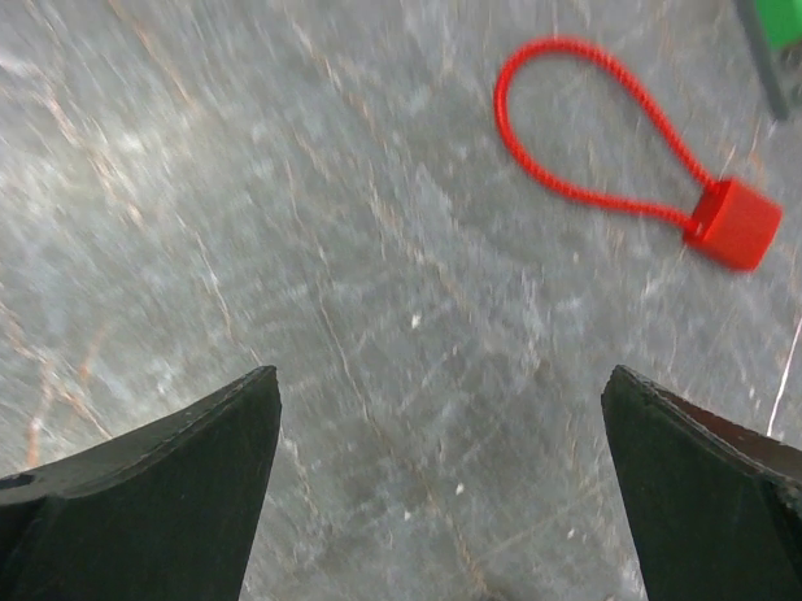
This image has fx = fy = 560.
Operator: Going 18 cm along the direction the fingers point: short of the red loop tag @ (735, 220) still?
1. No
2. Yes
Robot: 1
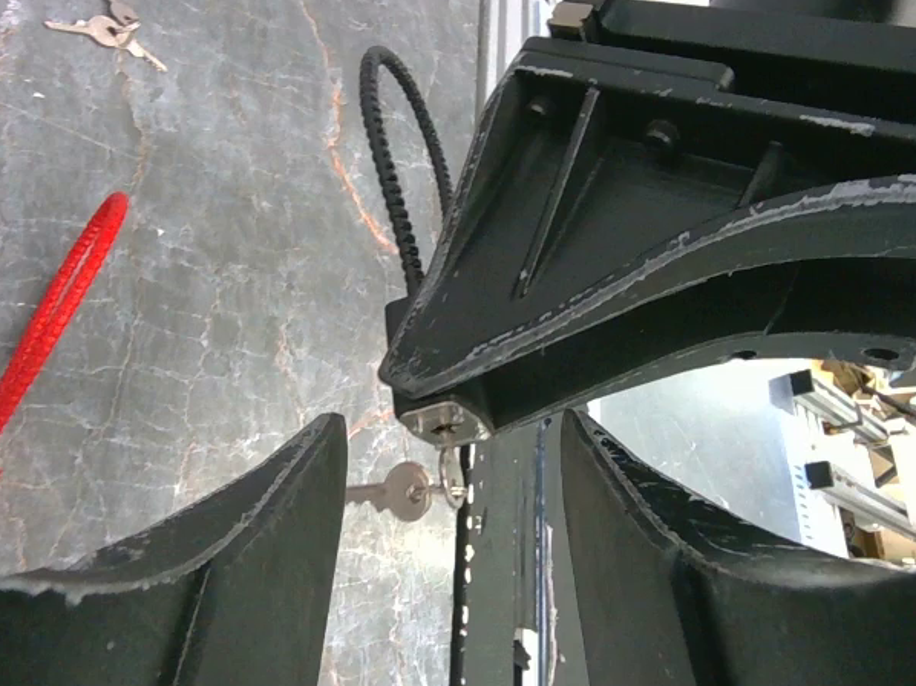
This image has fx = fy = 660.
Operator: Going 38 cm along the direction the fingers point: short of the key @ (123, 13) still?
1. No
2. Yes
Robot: 1
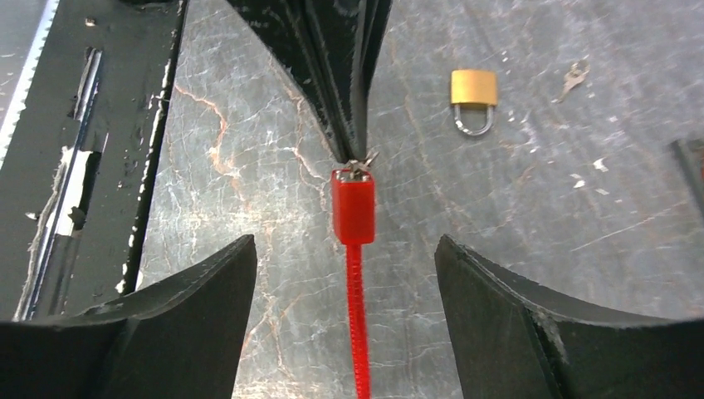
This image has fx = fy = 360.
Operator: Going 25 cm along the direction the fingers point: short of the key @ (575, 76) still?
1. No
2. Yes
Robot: 1
